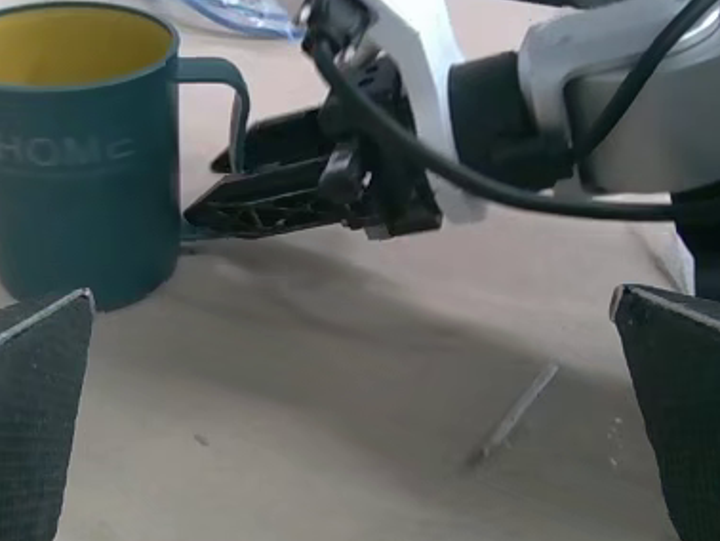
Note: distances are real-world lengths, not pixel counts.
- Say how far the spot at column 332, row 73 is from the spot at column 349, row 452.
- approximately 115 millimetres
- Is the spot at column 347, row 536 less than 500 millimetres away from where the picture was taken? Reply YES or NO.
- YES
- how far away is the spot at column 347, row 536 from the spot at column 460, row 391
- approximately 68 millimetres
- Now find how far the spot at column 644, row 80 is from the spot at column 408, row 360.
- approximately 115 millimetres
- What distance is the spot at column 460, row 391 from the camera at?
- approximately 255 millimetres
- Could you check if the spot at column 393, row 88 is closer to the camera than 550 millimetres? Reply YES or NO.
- YES
